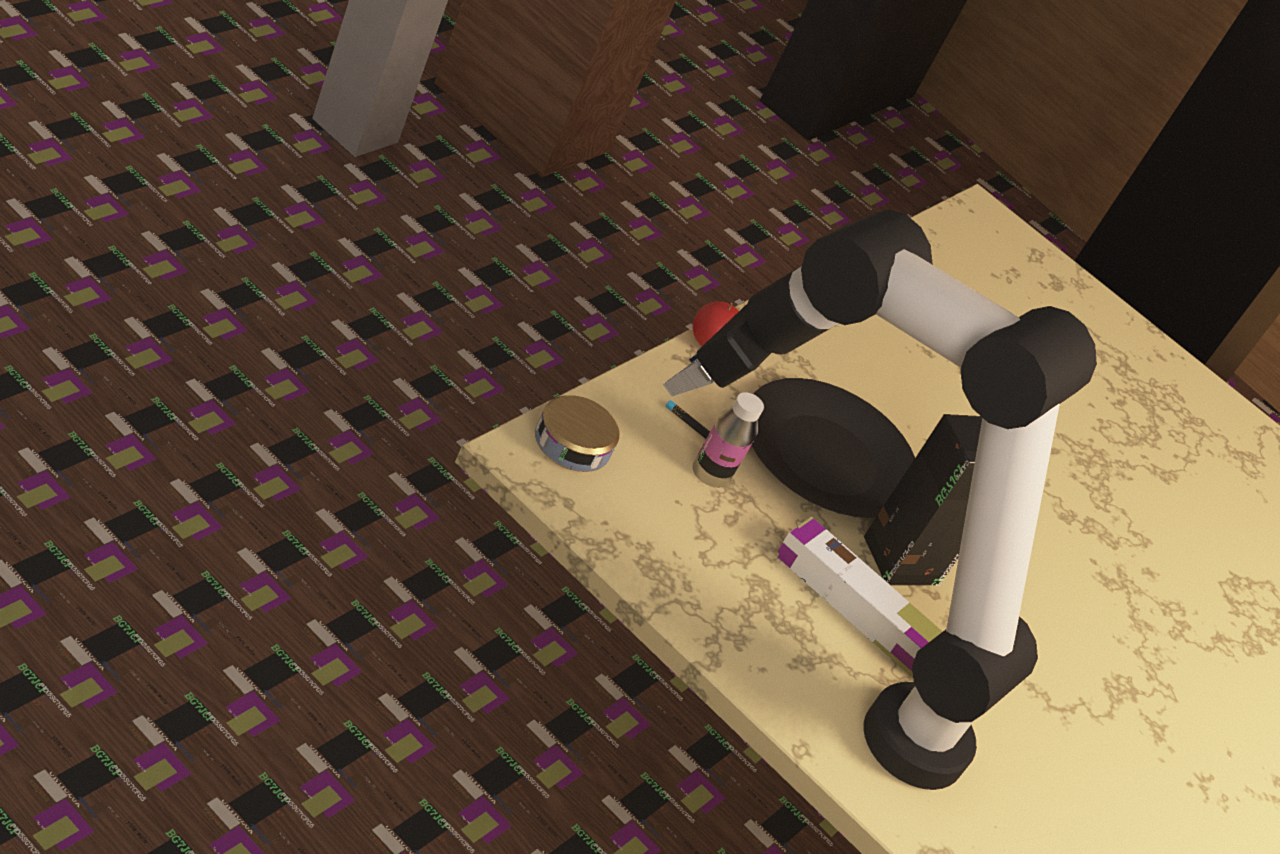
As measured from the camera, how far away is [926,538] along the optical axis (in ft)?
6.661

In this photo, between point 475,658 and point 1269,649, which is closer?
point 1269,649

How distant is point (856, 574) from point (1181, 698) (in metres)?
0.408

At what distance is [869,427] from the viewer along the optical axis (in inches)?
88.22

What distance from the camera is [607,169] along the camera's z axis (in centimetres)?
393.2

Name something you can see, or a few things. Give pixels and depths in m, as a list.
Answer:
- pencil (687, 419): 2.139 m
- plate (830, 446): 2.202 m

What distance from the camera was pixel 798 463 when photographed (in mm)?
2160

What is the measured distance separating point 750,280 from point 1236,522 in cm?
158.9

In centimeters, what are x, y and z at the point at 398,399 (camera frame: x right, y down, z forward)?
(-40.1, -4.6, 323.3)

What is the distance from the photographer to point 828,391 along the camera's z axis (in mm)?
2252

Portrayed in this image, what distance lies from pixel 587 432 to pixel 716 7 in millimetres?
2746

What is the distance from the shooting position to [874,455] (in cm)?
221.8

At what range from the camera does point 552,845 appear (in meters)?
2.709

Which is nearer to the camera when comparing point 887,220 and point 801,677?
point 887,220

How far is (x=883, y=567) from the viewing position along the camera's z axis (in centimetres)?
208.0

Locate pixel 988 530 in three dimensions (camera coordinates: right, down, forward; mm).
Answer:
(311, 92, 1736)

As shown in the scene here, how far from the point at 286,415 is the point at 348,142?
743 mm

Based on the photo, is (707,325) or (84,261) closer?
(707,325)
